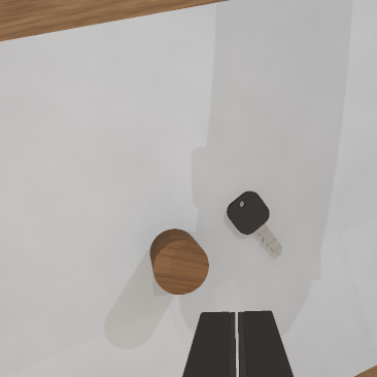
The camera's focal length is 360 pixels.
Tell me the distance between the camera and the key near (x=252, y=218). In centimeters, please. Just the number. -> 23.3
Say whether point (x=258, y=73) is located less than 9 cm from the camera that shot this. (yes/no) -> No.
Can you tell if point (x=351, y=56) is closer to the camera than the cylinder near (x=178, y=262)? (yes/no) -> No.
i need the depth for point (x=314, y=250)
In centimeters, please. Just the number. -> 24.4
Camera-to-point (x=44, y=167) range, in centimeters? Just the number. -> 21.6
